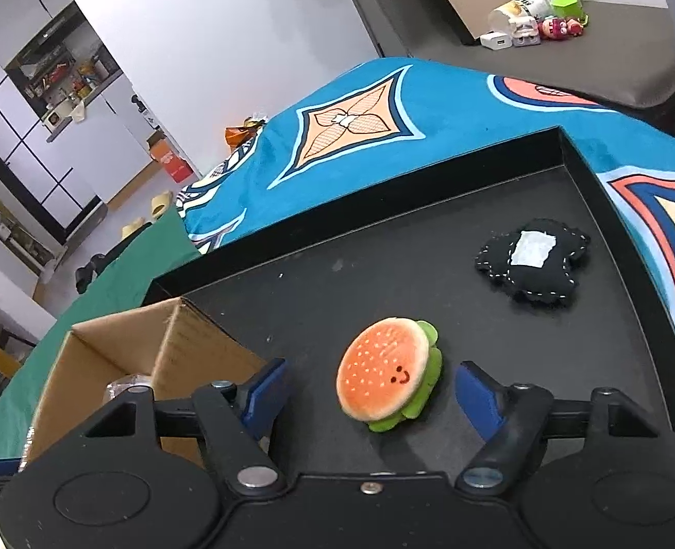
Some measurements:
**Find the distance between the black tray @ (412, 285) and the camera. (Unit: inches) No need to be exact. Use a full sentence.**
Along the camera's viewing axis, the black tray @ (412, 285) is 9 inches out.

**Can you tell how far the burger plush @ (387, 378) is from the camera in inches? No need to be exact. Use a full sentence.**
In this image, the depth of the burger plush @ (387, 378) is roughly 7 inches.

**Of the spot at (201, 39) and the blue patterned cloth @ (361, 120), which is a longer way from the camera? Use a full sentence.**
Between the blue patterned cloth @ (361, 120) and the spot at (201, 39), the one that lies farther from the camera is the spot at (201, 39).

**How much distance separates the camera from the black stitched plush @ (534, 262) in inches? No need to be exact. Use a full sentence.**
From the lens, the black stitched plush @ (534, 262) is about 7 inches away.

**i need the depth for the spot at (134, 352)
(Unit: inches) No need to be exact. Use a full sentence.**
By my estimate, the spot at (134, 352) is 9 inches from the camera.

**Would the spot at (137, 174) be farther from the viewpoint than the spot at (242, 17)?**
yes

